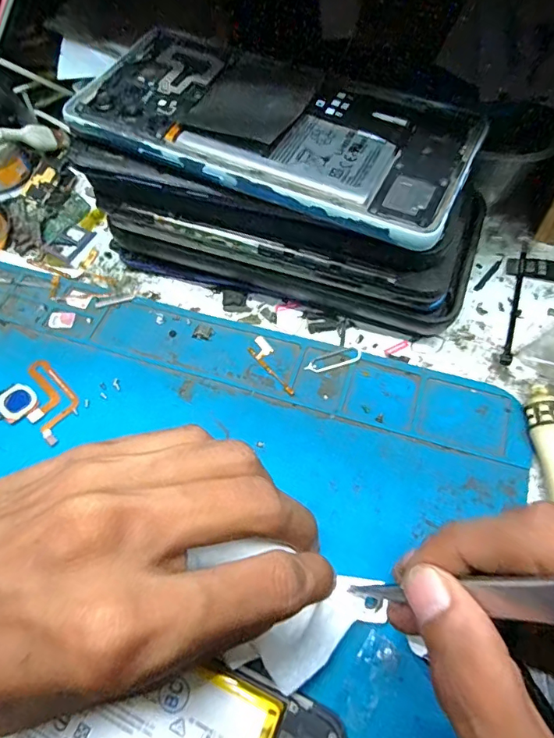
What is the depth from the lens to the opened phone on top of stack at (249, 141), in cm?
18.7
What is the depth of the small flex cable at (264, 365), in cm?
21.4
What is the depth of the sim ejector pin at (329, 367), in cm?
21.4
